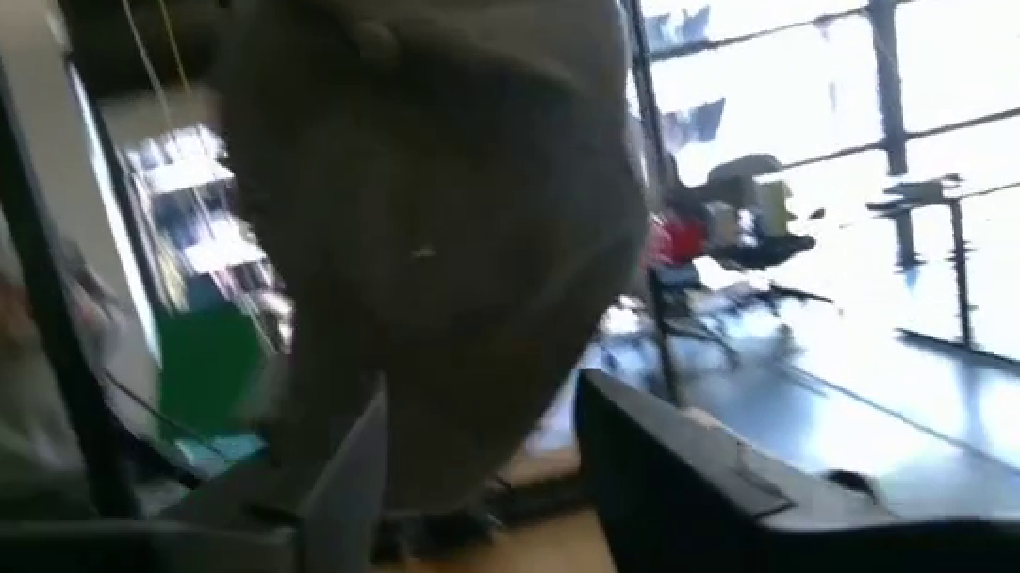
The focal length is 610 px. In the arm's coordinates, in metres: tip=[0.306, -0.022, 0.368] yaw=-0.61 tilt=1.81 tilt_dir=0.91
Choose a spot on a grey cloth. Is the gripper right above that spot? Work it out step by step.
Grey cloth: at (393, 147)
Going straight down, the gripper lands: below the picture
Gap right in the picture ≈ -0.008 m
Gap up in the picture ≈ 0.024 m
Picture right, in the arm's axes = (cos(yaw), sin(yaw)) = (cos(-0.61), sin(-0.61)) = (0.820, -0.573)
Picture up, in the arm's axes = (-sin(yaw), cos(yaw)) = (0.573, 0.820)
Move = gap right * picture right + gap up * picture up = -0.008 * (0.820, -0.573) + 0.024 * (0.573, 0.820) = (0.007, 0.024) m
Target = tip + move = (0.306, -0.022) + (0.007, 0.024) = (0.313, 0.002) m
Length of the move = sqrt(0.007^2 + 0.024^2) = 0.025 m
Lined up (within 0.02 m)? 0.025 >= 0.02, so no
